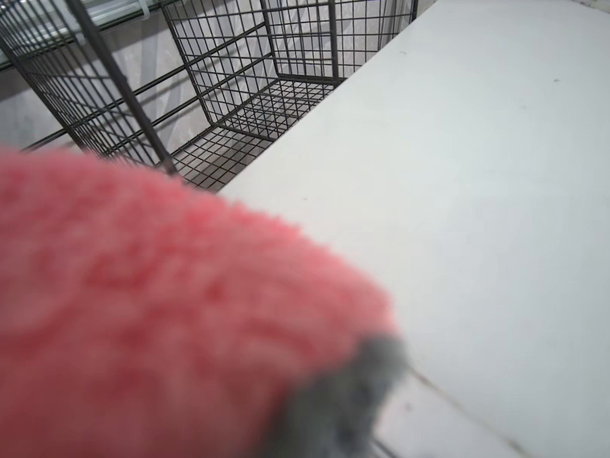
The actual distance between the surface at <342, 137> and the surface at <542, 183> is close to 8.7 cm.
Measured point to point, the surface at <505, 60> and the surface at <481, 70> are 2.2 cm apart.
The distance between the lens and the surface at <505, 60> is 17.9 cm.
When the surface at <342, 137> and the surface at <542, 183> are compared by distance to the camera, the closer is the surface at <542, 183>.
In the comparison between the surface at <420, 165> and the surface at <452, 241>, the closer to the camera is the surface at <452, 241>.
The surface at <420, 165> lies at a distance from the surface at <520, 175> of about 3.8 cm.
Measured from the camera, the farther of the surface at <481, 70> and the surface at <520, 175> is the surface at <481, 70>.
